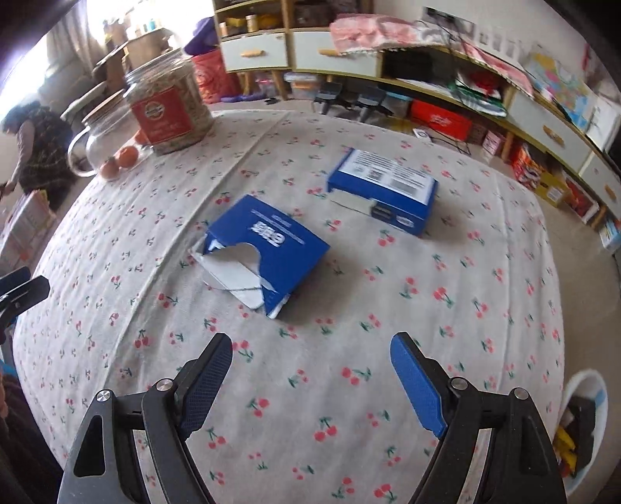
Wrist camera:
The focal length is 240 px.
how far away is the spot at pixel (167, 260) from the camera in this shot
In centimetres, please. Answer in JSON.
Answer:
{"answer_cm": 18.2}
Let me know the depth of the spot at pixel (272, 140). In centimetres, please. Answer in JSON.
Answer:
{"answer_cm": 25.4}
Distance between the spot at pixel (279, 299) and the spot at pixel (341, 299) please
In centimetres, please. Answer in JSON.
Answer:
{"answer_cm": 4.4}
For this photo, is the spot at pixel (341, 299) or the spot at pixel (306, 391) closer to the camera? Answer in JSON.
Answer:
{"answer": "spot at pixel (306, 391)"}
